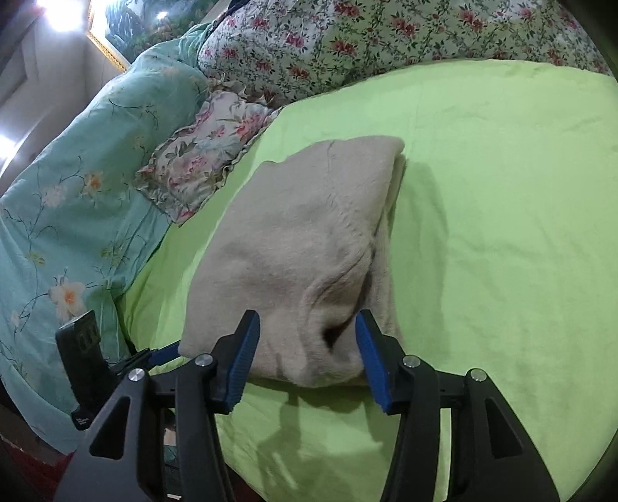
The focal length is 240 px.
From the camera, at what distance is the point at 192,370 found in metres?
0.07

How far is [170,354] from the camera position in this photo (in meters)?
0.24

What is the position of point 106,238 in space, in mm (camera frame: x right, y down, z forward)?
(-500, -41, 439)

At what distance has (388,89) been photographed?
0.34 m

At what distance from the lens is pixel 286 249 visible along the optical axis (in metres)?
0.20

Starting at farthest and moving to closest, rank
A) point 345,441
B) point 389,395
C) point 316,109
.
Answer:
point 316,109
point 345,441
point 389,395

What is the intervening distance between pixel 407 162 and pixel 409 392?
259mm

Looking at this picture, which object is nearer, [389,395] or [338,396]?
[389,395]

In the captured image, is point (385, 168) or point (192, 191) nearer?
point (385, 168)

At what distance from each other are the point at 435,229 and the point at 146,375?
226 millimetres

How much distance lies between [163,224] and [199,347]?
1.657 ft

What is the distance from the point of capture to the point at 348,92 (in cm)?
41.6

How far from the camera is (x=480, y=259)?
0.15m

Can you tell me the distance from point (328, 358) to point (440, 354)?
0.08 meters

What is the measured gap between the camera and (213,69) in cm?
52.4

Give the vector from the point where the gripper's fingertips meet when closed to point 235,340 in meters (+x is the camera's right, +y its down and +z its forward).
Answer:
(-0.031, 0.000, -0.037)

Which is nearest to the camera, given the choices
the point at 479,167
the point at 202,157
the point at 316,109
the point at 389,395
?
the point at 389,395

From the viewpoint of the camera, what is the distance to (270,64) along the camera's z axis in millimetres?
465

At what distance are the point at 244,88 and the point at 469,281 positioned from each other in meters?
0.72

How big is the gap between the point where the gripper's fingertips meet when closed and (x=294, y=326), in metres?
0.04

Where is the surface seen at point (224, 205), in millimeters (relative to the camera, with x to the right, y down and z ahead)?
(-177, -105, 487)

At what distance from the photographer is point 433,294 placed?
16.4 cm

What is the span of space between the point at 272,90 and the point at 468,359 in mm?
710

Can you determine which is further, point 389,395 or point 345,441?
point 345,441

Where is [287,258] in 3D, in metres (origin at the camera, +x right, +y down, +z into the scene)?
(-0.015, 0.004, 0.189)

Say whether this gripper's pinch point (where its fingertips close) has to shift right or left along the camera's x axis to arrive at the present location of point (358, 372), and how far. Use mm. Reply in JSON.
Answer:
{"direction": "right", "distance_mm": 31}

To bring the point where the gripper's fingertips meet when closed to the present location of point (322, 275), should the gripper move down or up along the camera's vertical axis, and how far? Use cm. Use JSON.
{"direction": "up", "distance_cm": 2.2}
